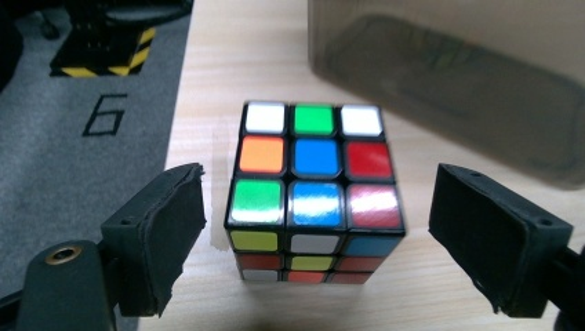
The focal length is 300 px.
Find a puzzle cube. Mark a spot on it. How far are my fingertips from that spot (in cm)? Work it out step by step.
Where the fingertips would meet: at (318, 185), depth ≈ 11.4 cm
Puzzle cube: at (313, 224), depth ≈ 9.1 cm
Forward = object depth - fingertip depth = 9.1 - 11.4 = -2.3 cm
Right of the fingertips ≈ -0.3 cm
Down from the fingertips ≈ 1.0 cm
Straight-line distance = sqrt(forward^2 + right^2 + down^2) = sqrt((-2.3)^2 + (-0.3)^2 + 1.0^2) = 2.5 cm
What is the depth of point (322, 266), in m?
0.116
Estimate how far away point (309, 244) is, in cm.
9.8
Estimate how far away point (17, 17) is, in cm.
131.8
